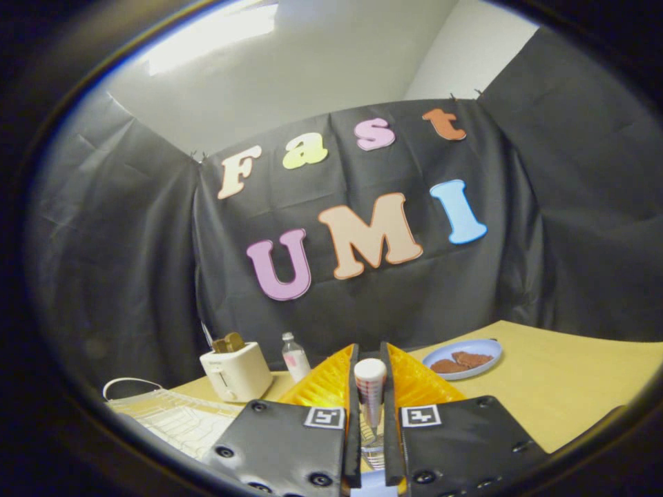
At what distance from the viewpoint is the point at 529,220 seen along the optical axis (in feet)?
2.115

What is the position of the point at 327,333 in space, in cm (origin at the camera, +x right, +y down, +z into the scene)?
(-3.0, 39.5, 86.4)

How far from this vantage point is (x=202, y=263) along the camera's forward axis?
3.291 feet

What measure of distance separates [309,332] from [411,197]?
2.532ft

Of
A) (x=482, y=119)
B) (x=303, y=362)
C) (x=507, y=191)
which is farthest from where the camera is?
(x=482, y=119)

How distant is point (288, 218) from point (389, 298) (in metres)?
0.572

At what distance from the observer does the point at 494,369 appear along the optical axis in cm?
31.2

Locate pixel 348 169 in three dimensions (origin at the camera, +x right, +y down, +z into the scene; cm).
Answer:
(6.3, -40.6, 95.7)

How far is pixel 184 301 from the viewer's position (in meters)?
0.895

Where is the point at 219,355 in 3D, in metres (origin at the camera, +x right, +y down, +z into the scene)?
(-0.307, 0.305, 0.475)

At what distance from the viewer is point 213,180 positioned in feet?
3.728

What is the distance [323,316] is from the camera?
0.878m

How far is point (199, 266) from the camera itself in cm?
101.7

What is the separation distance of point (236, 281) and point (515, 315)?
1.201m

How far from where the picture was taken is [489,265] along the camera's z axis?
2.268ft

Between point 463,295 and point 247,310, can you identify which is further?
point 247,310

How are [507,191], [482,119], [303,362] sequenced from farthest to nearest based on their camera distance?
[482,119] > [507,191] > [303,362]

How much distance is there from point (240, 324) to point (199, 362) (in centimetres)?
32.8

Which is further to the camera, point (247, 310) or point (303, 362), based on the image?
point (247, 310)

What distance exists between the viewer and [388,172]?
903 millimetres

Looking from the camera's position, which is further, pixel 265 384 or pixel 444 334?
pixel 444 334

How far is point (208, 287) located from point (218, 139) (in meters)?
1.373

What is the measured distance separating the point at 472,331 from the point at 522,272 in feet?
1.110
